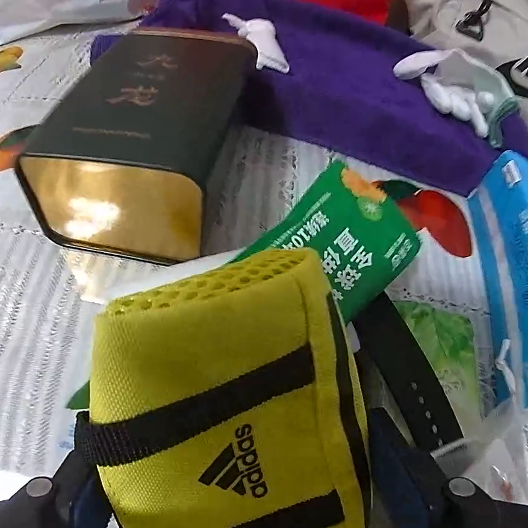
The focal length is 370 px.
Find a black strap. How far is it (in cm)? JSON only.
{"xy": [413, 374], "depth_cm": 13.0}
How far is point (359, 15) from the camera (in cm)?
28.0
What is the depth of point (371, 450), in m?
0.099
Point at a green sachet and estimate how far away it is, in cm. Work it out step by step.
Position in the image: (353, 242)
Opposite edges: (292, 209), (377, 296)
Size in the image = sqrt((377 - 292)**2 + (296 - 209)**2) = 122 px
Real size ~ 4.6 cm
Distance from the camera = focal length * real size / size in the image = 370 * 4.6 / 122 = 14.0 cm
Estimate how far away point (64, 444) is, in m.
0.126
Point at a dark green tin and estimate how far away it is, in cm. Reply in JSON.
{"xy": [142, 139], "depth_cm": 11.5}
